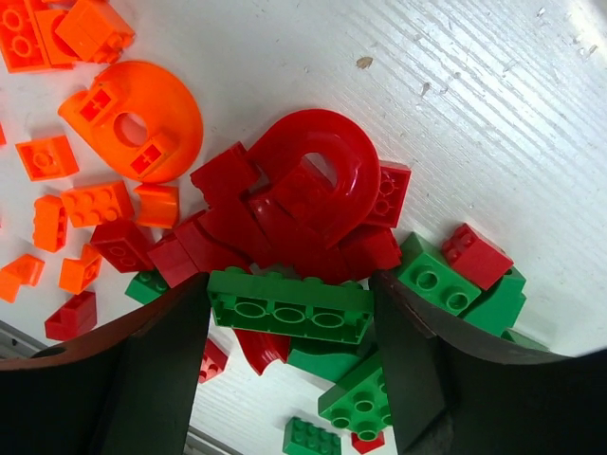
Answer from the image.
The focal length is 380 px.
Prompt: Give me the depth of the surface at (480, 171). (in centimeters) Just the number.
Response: 14.9

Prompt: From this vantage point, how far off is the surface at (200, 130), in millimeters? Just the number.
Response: 148

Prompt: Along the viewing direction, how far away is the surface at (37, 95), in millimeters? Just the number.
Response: 146

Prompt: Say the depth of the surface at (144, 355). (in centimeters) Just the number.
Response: 8.5

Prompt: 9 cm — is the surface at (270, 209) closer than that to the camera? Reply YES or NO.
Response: NO

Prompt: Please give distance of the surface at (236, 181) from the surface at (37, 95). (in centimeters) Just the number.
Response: 8.7

